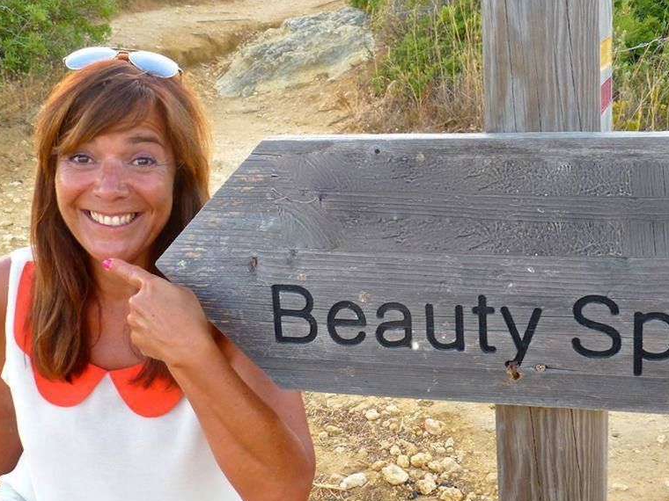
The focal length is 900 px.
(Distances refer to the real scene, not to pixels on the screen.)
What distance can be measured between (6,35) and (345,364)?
271 inches

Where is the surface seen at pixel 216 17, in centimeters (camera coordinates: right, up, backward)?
(-175, 345, -1337)

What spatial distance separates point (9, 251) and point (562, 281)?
13.2 feet

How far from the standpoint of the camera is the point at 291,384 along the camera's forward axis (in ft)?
4.63

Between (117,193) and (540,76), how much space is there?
79 centimetres

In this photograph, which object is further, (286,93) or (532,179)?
(286,93)

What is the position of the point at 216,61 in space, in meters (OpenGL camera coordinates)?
(-1.48, 2.38, -11.37)

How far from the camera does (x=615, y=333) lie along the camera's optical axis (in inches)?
48.3

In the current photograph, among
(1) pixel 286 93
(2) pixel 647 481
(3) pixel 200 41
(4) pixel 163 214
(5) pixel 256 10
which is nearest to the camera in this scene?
(4) pixel 163 214

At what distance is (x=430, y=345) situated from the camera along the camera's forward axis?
1318 mm

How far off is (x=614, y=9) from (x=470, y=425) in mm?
3463

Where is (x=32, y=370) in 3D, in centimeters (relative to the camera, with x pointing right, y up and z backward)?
(-59, -23, -174)

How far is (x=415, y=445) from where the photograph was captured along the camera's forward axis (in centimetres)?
294

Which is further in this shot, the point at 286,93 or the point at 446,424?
the point at 286,93

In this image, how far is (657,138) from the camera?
3.82 ft

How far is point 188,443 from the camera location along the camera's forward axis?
1.67 meters

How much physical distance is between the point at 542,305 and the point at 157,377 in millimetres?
773

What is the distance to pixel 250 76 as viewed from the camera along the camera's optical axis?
10.1m

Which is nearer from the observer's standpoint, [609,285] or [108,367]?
[609,285]

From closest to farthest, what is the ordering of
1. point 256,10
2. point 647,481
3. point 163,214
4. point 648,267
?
1. point 648,267
2. point 163,214
3. point 647,481
4. point 256,10

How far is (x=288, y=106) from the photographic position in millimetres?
9032

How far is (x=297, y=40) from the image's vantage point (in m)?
10.3

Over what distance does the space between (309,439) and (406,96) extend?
5.07 metres
